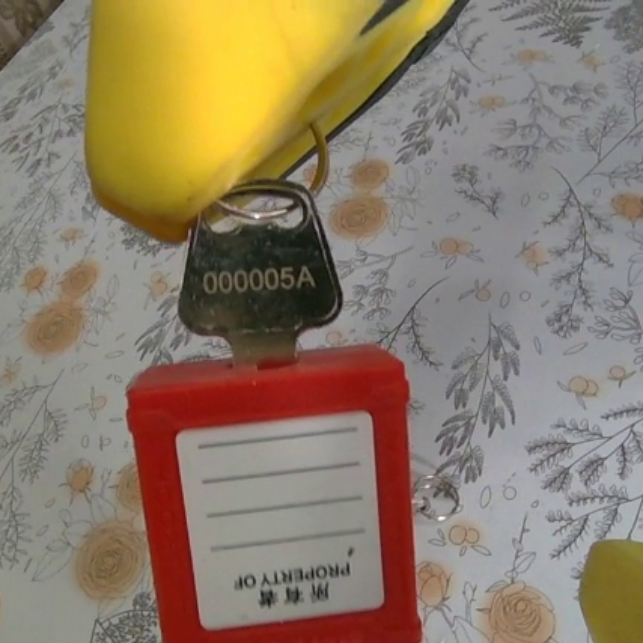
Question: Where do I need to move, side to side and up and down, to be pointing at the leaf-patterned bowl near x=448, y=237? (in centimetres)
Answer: I can't see the leaf-patterned bowl here.

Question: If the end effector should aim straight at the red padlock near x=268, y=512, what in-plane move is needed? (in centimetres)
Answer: 0.3 cm left; 1.7 cm up

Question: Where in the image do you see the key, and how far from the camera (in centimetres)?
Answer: x=259, y=279, 8.4 cm

